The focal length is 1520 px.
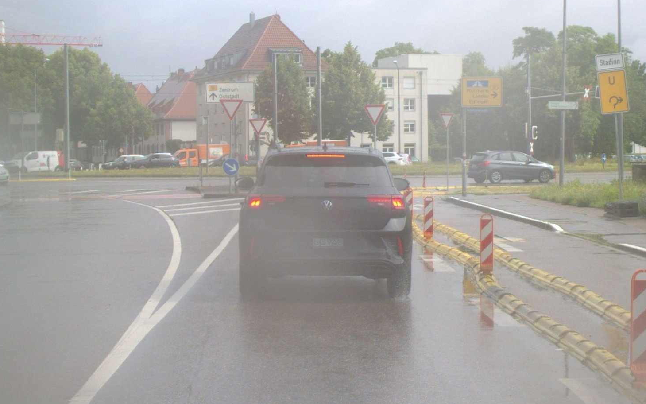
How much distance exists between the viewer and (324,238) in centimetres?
1465

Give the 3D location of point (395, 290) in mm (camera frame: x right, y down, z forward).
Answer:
(706, 856, 14774)

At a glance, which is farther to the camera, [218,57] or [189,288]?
[218,57]

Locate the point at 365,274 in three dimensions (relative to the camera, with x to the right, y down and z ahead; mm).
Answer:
(415, 702, 14768)

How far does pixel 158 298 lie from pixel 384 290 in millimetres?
2468

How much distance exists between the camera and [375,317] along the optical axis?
47.8 feet

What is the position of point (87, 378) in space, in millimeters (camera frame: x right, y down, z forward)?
(-1588, 1181, 10227)

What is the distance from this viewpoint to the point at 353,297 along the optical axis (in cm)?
1482

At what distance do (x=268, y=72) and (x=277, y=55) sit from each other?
0.73 m

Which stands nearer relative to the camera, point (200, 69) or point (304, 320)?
point (304, 320)

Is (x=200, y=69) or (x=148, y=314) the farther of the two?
(x=200, y=69)

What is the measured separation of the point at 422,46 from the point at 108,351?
45.8 metres

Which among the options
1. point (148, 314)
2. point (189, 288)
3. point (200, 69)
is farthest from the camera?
point (200, 69)

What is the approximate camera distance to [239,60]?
55937 millimetres

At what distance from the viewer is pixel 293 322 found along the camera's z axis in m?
14.6

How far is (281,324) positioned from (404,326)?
3.91 feet

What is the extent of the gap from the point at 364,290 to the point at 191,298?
168cm

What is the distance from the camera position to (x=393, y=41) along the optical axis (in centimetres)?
5597

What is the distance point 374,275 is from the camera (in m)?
14.7

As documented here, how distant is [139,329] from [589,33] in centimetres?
2119

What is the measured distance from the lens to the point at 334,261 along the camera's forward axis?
14469 millimetres

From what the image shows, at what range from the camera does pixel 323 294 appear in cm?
1464

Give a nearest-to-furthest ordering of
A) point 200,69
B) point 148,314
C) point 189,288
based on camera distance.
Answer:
1. point 148,314
2. point 189,288
3. point 200,69
